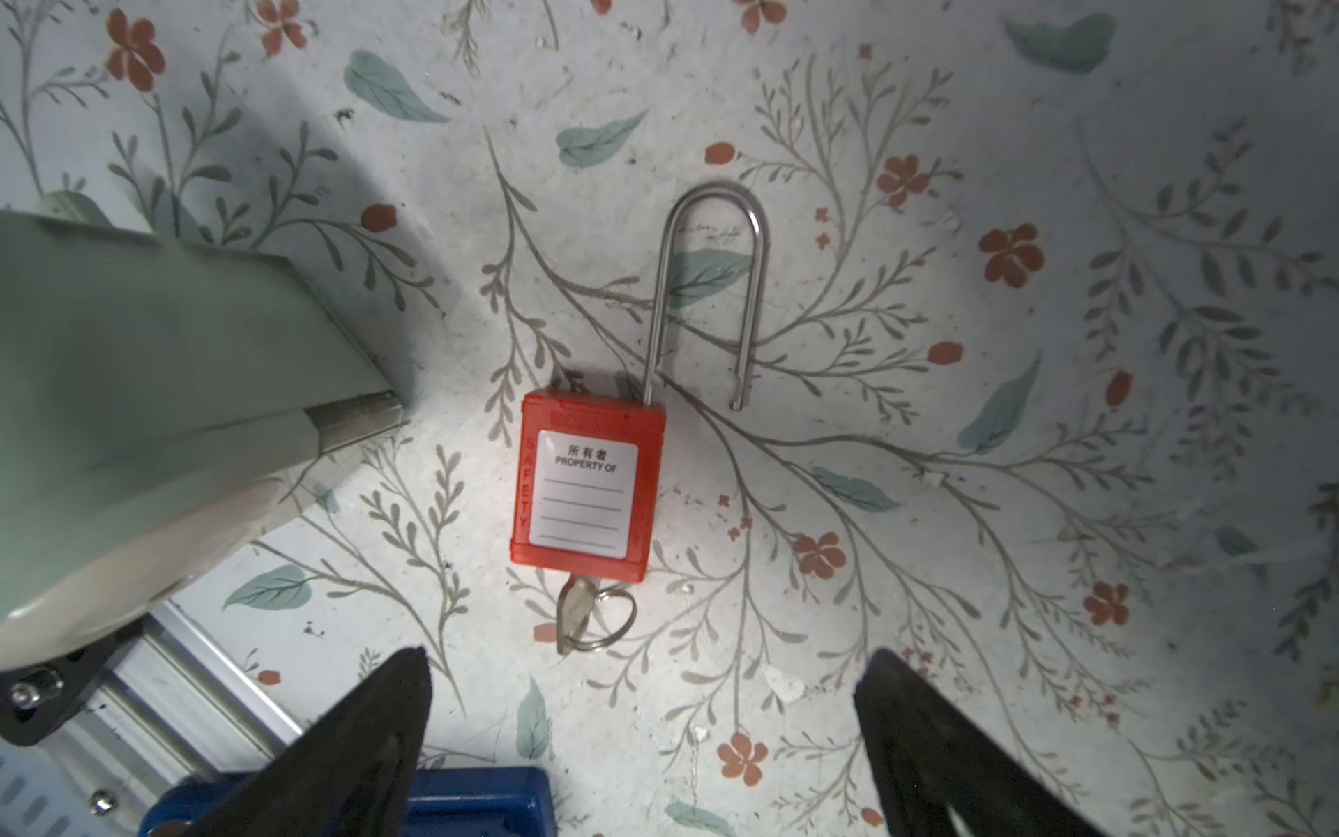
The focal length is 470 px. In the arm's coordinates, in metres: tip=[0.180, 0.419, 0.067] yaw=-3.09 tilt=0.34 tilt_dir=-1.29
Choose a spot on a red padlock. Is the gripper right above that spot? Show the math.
Red padlock: pixel (586, 492)
Spot straight below the gripper: (655, 551)
Error right in the image ≈ -0.018 m
Error up in the image ≈ 0.024 m
Image right, in the arm's axes = (cos(yaw), sin(yaw)) = (cos(-3.09), sin(-3.09)) = (-0.999, -0.052)
Image up, in the arm's axes = (-sin(yaw), cos(yaw)) = (0.052, -0.999)
Move = error right × image right + error up × image up = -0.018 × (-0.999, -0.052) + 0.024 × (0.052, -0.999) = (0.019, -0.023) m
New position = tip + move = (0.180, 0.419) + (0.019, -0.023) = (0.199, 0.396) m
Distance to move = √(0.019² + (-0.023)²) = 0.030 m
Lined up (within 0.02 m)? 0.030 ≥ 0.02, so no
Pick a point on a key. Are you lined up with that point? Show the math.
Key: pixel (576, 616)
Spot straight below the gripper: (655, 551)
Error right in the image ≈ -0.026 m
Error up in the image ≈ -0.021 m
Image right, in the arm's axes = (cos(yaw), sin(yaw)) = (cos(-3.09), sin(-3.09)) = (-0.999, -0.052)
Image up, in the arm's axes = (-sin(yaw), cos(yaw)) = (0.052, -0.999)
Move = error right × image right + error up × image up = -0.026 × (-0.999, -0.052) + (-0.021) × (0.052, -0.999) = (0.025, 0.022) m
New position = tip + move = (0.180, 0.419) + (0.025, 0.022) = (0.205, 0.441) m
Distance to move = √(0.025² + 0.022²) = 0.033 m
Lined up (within 0.02 m)? 0.033 ≥ 0.02, so no
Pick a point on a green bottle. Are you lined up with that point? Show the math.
Green bottle: pixel (145, 405)
Spot straight below the gripper: (655, 551)
Error right in the image ≈ -0.084 m
Error up in the image ≈ 0.052 m
Image right, in the arm's axes = (cos(yaw), sin(yaw)) = (cos(-3.09), sin(-3.09)) = (-0.999, -0.052)
Image up, in the arm's axes = (-sin(yaw), cos(yaw)) = (0.052, -0.999)
Move = error right × image right + error up × image up = -0.084 × (-0.999, -0.052) + 0.052 × (0.052, -0.999) = (0.087, -0.048) m
New position = tip + move = (0.180, 0.419) + (0.087, -0.048) = (0.267, 0.371) m
Distance to move = √(0.087² + (-0.048)²) = 0.099 m
Lined up (within 0.02 m)? 0.099 ≥ 0.02, so no
